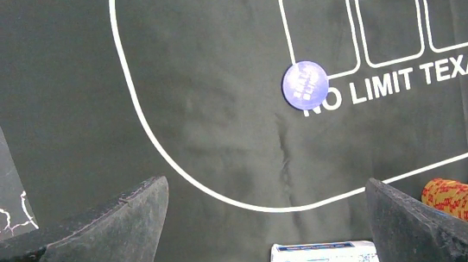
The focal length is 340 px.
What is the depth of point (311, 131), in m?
0.34
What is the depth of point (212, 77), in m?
0.32
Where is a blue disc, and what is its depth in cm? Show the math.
Location: (306, 79)
Endpoints: (305, 61), (305, 109)
Size in the image = 109 - 61 = 48 px
Actual size: about 4.7 cm
Distance = focal length * actual size / size in the image = 340 * 4.7 / 48 = 33.3 cm
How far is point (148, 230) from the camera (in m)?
0.13
